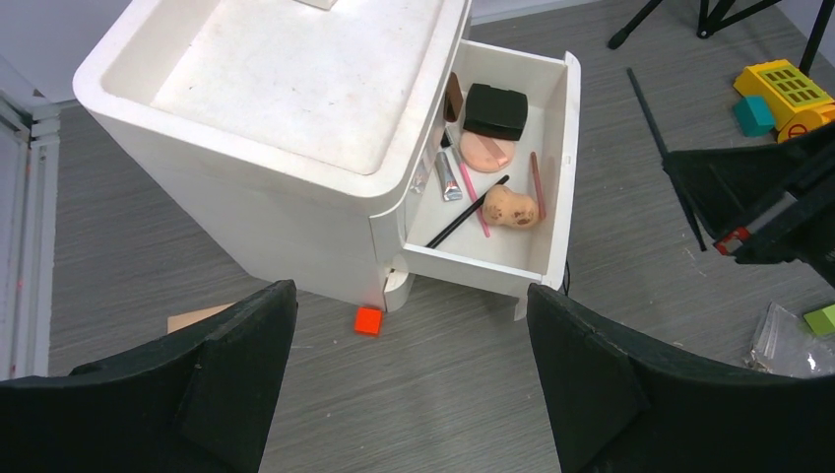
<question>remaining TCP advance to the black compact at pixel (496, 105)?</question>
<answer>316 mm</answer>
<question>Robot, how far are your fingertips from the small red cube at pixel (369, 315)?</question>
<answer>304 mm</answer>
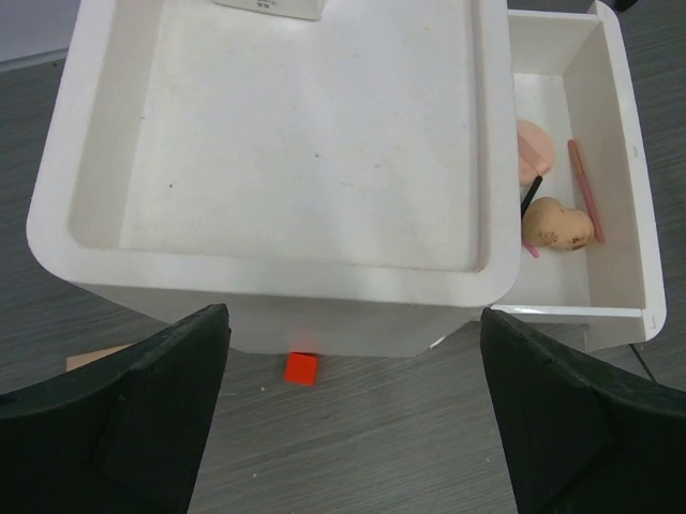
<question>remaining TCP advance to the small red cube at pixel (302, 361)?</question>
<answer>109 mm</answer>
